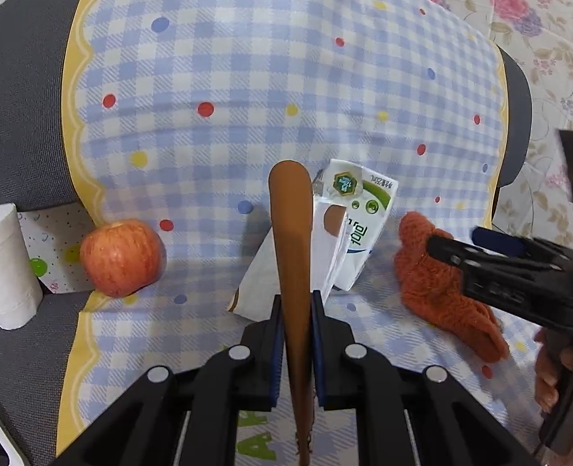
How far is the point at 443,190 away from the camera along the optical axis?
1.058 feet

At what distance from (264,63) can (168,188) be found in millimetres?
134

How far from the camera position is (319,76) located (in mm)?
199

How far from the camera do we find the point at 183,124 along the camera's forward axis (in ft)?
0.60

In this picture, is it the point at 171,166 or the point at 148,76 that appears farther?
the point at 171,166

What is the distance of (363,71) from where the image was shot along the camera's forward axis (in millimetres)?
215

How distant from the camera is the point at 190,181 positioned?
21.7 centimetres

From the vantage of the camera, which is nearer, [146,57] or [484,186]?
[146,57]

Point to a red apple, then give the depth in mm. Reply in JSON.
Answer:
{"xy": [121, 257], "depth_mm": 184}

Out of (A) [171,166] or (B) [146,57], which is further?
(A) [171,166]

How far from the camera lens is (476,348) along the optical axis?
0.551 feet

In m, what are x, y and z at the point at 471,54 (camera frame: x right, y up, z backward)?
(0.264, 0.262, -0.239)

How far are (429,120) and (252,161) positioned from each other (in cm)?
21.8

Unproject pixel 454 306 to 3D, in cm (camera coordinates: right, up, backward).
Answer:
(14.8, -6.4, -18.9)

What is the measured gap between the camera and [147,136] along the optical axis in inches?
7.05

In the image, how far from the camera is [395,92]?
234 mm

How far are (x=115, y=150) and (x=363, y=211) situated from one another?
21.9 cm

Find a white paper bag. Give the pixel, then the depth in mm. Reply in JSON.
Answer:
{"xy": [262, 282], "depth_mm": 201}

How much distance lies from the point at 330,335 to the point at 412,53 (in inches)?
11.83
